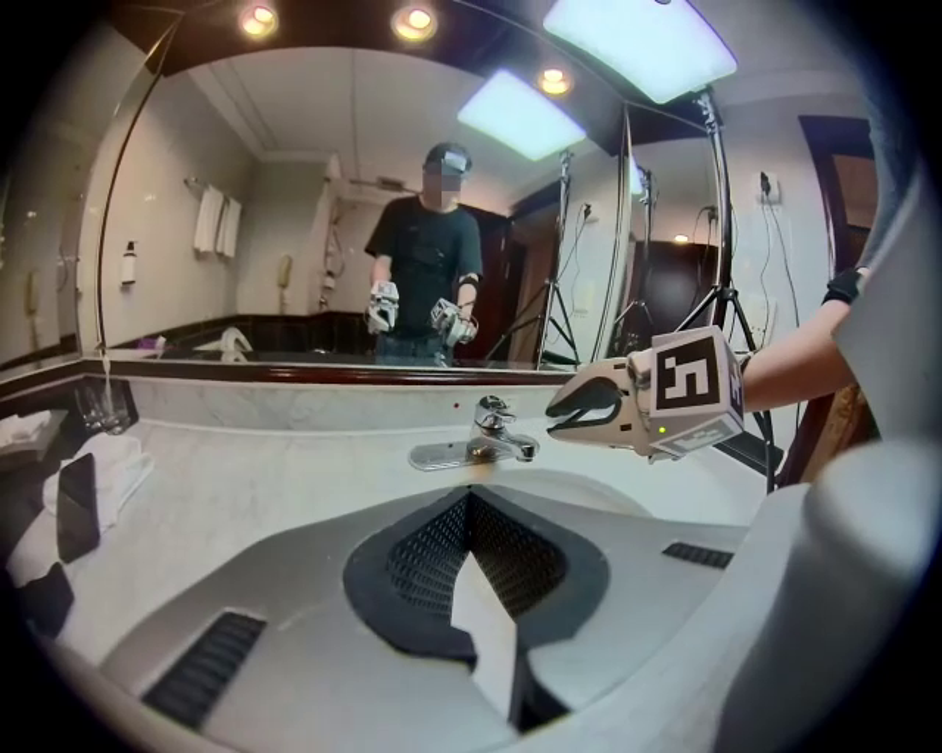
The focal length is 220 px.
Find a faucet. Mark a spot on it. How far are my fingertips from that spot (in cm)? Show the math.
Where the fingertips would meet: pixel (482, 475), depth: about 11.0 cm
Faucet: pixel (492, 440), depth: about 34.3 cm
Forward = object depth - fingertip depth = 34.3 - 11.0 = 23.3 cm
Right of the fingertips: about 3.3 cm
Down from the fingertips: about 5.3 cm
Straight-line distance = sqrt(forward^2 + right^2 + down^2) = sqrt(23.3^2 + 3.3^2 + 5.3^2) = 24.1 cm
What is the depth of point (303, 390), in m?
0.338
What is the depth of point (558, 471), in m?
0.381
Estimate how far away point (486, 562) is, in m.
0.086
